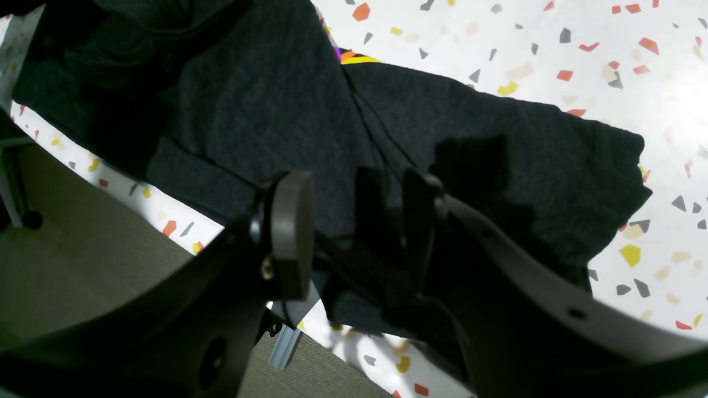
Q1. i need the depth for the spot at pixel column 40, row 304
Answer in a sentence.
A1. The spot at pixel column 40, row 304 sits 1177 mm from the camera.

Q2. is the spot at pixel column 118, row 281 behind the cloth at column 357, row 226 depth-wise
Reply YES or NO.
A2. YES

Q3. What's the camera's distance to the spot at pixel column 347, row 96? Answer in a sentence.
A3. The spot at pixel column 347, row 96 has a depth from the camera of 227 mm.

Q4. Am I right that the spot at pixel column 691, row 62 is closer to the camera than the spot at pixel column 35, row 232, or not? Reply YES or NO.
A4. YES

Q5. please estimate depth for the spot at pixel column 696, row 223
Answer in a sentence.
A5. The camera is separated from the spot at pixel column 696, row 223 by 194 mm.

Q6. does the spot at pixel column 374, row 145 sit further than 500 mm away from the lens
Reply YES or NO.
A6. NO

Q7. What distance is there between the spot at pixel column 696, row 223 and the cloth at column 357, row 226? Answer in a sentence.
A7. Taking depth into account, the spot at pixel column 696, row 223 and the cloth at column 357, row 226 are 223 mm apart.

